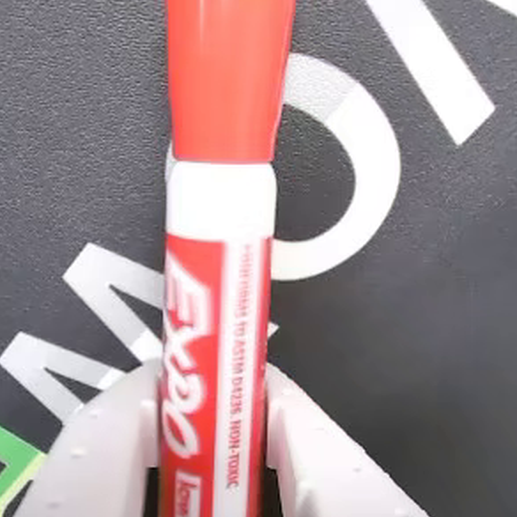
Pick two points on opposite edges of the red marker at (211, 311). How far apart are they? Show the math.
Real span ≈ 2.0 cm
Endpoints: (165, 311), (266, 313)
Span in the image = √((266 - 165)² + (313 - 311)²) = 101 px
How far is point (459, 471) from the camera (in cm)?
12.1
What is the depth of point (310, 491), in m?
0.078
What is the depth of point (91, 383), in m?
0.111
